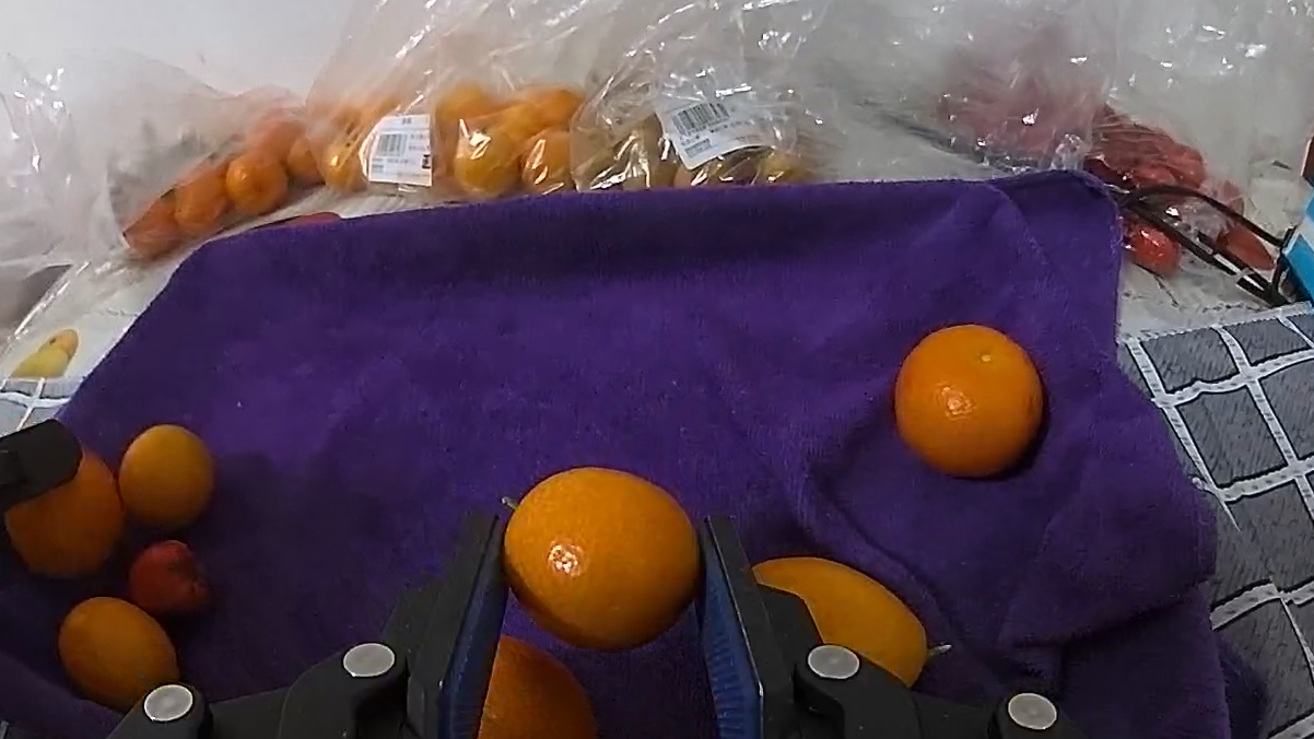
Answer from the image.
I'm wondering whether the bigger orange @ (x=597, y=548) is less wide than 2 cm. no
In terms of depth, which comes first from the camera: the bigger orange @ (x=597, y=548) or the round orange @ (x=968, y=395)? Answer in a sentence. The bigger orange is closer to the camera.
